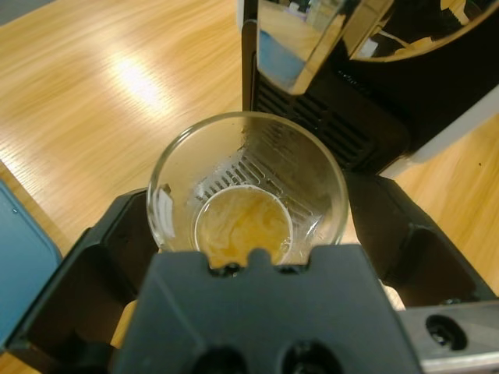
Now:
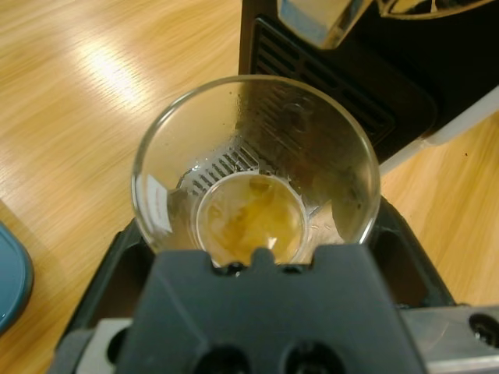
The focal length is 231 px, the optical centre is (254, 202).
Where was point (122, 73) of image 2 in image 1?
[146, 92]
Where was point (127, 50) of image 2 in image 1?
[150, 70]
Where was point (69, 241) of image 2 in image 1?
hidden
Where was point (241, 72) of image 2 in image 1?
[245, 95]
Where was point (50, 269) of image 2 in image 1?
hidden
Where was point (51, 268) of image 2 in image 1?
hidden
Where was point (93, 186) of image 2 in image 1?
[117, 194]
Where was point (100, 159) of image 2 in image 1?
[124, 170]
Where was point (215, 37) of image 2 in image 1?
[230, 55]
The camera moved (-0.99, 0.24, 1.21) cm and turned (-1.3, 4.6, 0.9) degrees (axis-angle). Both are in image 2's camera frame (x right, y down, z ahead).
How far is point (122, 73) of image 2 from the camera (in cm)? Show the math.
Same point in image 1: (146, 92)
Lens distortion: small
Corrected for the turn = (146, 92) rotated by (1.3, -4.6, -0.9) degrees = (119, 83)
Disparity in y = 83 - 73 = 10 px
Pixels from centre = 83 - 202 = -119 px
Depth = (focal length * move down - pixels from centre * move ahead) / disparity = (231 * 0.24 - (-119) * 1.21) / 10 = (55.44 - (-143.99)) / 10 = 199.43 / 10 = 19.9 cm
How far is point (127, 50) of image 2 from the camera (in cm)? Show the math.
Same point in image 1: (150, 70)
Lens distortion: small
Corrected for the turn = (150, 70) rotated by (1.3, -4.6, -0.9) degrees = (123, 59)
Disparity in y = 59 - 50 = 9 px, too small to triangulate
Estimated depth: about 21.5 cm
